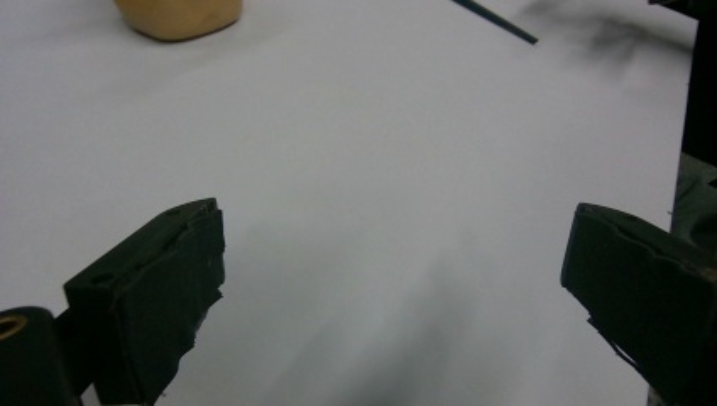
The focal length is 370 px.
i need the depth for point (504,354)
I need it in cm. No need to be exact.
around 15 cm
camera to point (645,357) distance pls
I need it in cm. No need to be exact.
around 7 cm
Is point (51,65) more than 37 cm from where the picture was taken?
no
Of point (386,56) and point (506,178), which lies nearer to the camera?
point (506,178)
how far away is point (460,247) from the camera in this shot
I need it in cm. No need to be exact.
around 17 cm
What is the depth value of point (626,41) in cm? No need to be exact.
around 37 cm
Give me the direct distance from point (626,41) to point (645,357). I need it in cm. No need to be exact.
around 42 cm
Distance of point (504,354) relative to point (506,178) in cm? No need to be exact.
around 10 cm
